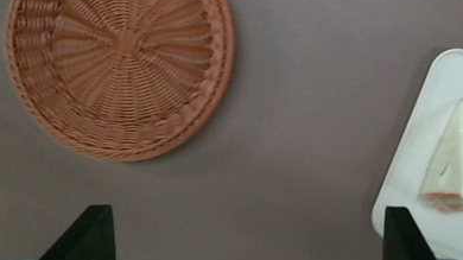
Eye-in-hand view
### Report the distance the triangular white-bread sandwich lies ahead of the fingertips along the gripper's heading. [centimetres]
About 32.9 centimetres.

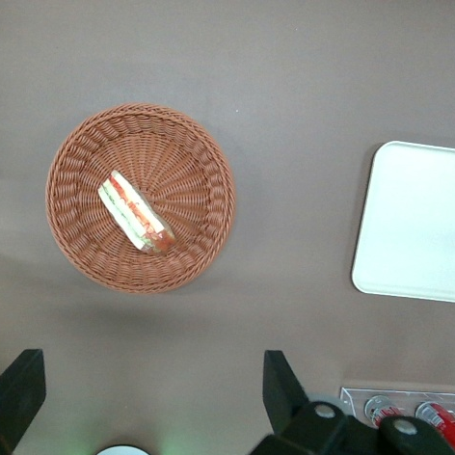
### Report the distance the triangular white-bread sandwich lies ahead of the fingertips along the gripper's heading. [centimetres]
About 35.8 centimetres.

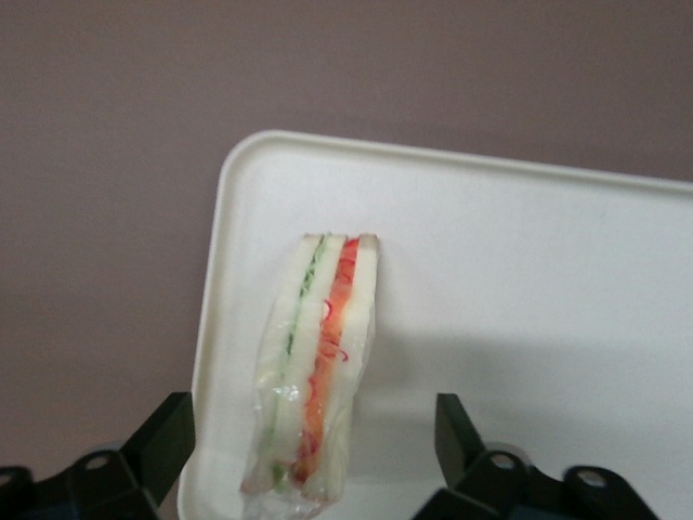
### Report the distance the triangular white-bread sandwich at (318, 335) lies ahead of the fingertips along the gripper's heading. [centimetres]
About 4.4 centimetres.

